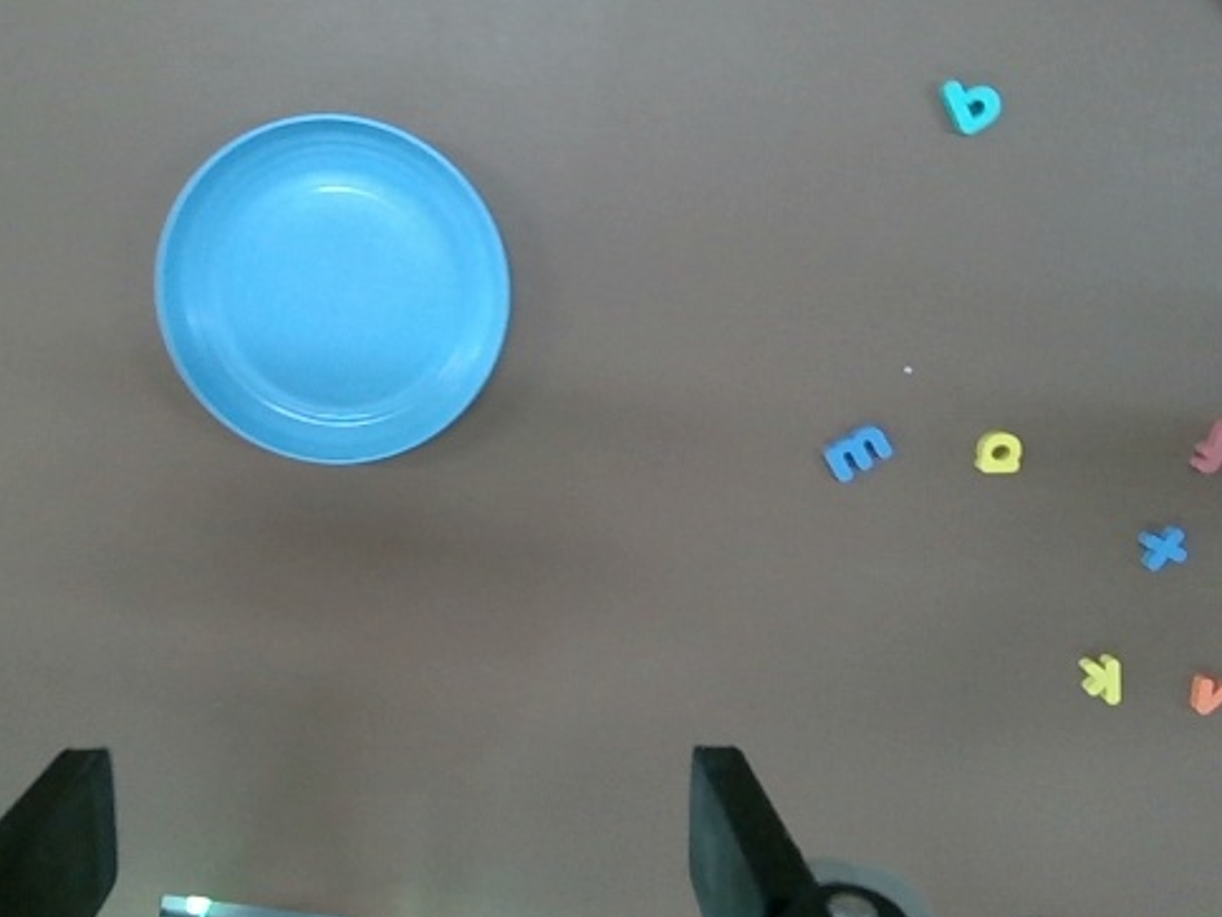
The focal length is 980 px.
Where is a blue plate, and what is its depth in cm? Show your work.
Position in the image: (332, 286)
Edges: (155, 289), (511, 289)
Size in pixels = 511 - 155 = 356 px
True size ≈ 19.9 cm
Distance from the camera = focal length * true size / size in pixels = 980 * 19.9 / 356 = 54.8 cm
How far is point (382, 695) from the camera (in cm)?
63.6
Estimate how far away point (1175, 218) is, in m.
0.567
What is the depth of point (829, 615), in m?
0.626
